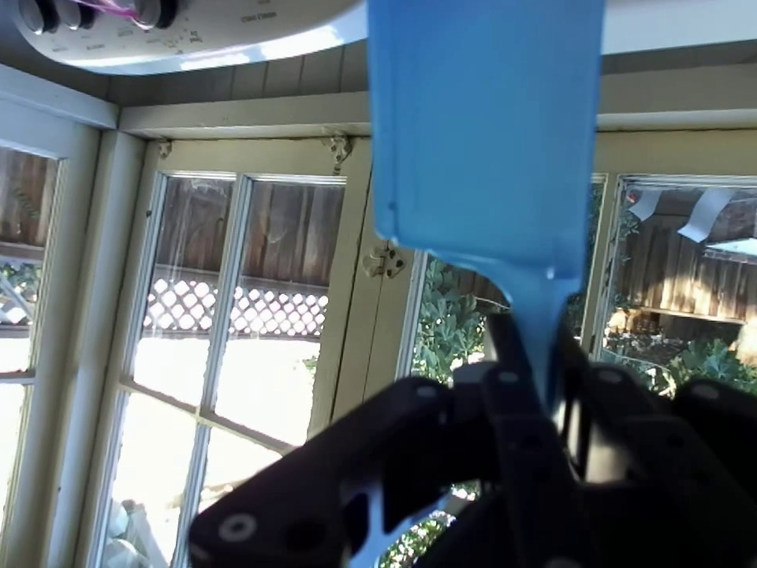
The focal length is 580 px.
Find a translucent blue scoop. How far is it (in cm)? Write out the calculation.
Location: (481, 64)
Edge pixels: (374, 201), (588, 201)
Span in the image = 588 − 374 = 214 px
Actual span ≈ 5.3 cm
Distance = focal length × actual span ÷ span in the image = 580 × 5.3 ÷ 214 = 14.4 cm
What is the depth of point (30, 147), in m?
1.099
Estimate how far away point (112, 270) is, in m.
1.174
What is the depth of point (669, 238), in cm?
63.2
